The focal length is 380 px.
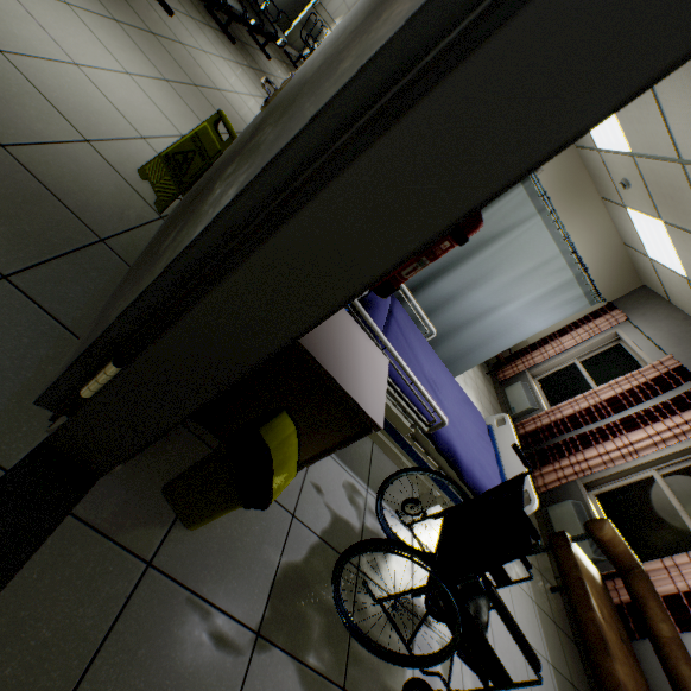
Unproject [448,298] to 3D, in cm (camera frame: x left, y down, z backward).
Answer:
(-94, -42, -342)

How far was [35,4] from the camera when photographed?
2.36 metres

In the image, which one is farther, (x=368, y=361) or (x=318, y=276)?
(x=368, y=361)

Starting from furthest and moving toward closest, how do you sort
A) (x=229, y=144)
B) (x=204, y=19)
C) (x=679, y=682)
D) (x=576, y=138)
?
(x=204, y=19) → (x=679, y=682) → (x=229, y=144) → (x=576, y=138)

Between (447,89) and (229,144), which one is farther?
(229,144)

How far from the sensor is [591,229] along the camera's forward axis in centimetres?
681

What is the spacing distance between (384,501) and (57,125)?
110 inches

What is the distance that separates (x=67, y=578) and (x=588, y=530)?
13.7 ft

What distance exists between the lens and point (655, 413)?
5026 mm

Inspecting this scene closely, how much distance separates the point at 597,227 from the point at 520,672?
6.92m

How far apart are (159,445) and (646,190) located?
6143 mm

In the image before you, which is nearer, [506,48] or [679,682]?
[506,48]

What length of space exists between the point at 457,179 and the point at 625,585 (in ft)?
15.9

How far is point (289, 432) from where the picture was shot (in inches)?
52.2

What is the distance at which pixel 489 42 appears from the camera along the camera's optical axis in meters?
0.57

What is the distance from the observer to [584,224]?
6789 millimetres

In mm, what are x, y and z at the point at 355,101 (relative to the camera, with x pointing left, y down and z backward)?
(-20, -443, -695)

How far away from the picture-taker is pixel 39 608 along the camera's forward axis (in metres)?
1.01

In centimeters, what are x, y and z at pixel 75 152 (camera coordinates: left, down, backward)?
(136, -98, -197)

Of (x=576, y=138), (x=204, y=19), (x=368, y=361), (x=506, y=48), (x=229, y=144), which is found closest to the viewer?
(x=506, y=48)

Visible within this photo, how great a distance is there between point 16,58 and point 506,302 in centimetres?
355

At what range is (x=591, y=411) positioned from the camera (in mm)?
5653

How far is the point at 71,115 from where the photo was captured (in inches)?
82.5
